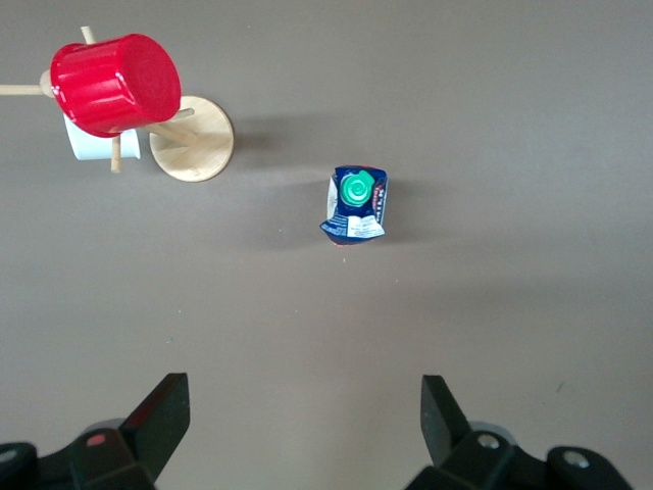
**Determine the distance from the spot at pixel x=186, y=450 to the spot at pixel x=592, y=89. Give it in centimetres. Leave out the unit.**
84.6

**In this picture, how far from the camera is the spot at pixel x=56, y=194 (centimetres)? Leave out the unit.**
61.6

**Estimate how far the spot at pixel x=339, y=78 lies from the spot at pixel x=366, y=280 in the physical scene. Give it in centimetres. Leave out the unit.**
30.3

**How far is it from the spot at pixel x=392, y=90 over to the spot at pixel x=56, y=194 (centimetres)? Leave out the unit.**
54.2

